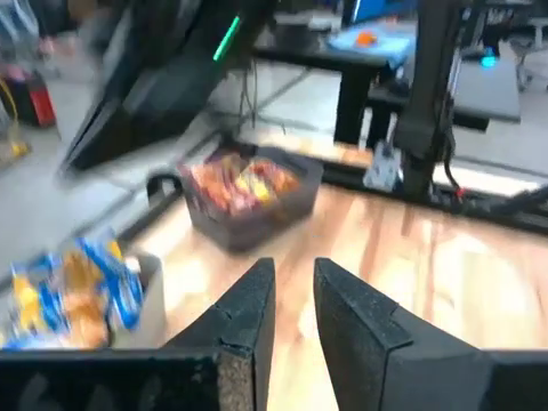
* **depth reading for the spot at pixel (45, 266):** 37.7cm
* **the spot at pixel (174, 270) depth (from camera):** 51.3cm
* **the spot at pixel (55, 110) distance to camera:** 358.6cm
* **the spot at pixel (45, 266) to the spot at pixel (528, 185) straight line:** 83.2cm
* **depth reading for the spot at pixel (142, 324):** 36.8cm
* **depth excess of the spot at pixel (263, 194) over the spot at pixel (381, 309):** 46.4cm
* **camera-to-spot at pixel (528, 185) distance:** 74.1cm
